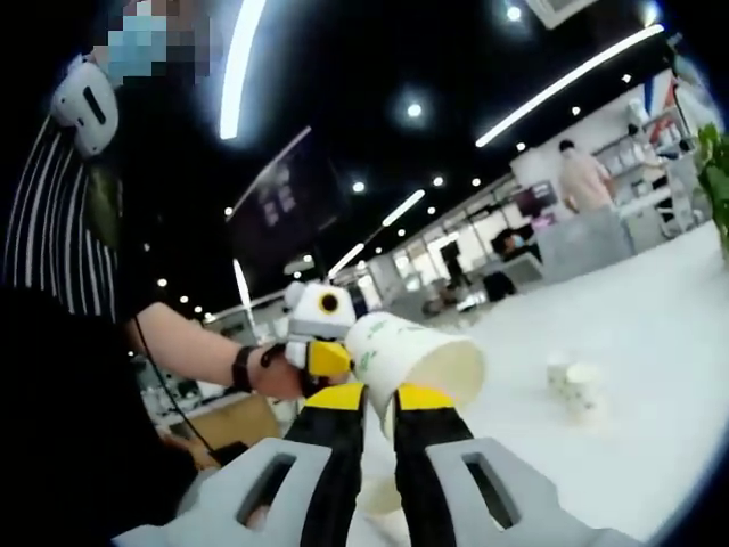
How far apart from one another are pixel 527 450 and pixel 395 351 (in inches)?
12.01

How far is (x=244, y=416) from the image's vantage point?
1.479m

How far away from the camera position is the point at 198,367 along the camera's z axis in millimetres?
284

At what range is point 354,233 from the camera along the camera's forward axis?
5.562 metres

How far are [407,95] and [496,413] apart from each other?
3.007 metres

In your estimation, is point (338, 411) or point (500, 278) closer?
point (338, 411)

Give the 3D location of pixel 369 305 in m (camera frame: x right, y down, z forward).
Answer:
(-0.173, 0.684, 5.870)

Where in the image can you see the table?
(661, 342)

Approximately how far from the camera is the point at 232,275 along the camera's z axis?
4662 mm

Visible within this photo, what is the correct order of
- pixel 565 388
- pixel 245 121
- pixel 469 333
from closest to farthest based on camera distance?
pixel 565 388 < pixel 469 333 < pixel 245 121

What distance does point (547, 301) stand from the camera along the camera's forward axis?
2.555 feet

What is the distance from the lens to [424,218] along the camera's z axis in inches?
224.94

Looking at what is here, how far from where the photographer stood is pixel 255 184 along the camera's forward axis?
0.762 m

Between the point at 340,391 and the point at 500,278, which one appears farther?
the point at 500,278

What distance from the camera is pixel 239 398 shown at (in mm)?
1515

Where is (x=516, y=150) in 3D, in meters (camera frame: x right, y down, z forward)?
(2.909, -2.642, 3.925)

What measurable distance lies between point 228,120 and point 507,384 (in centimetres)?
206.6

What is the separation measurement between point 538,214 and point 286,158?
2.943m
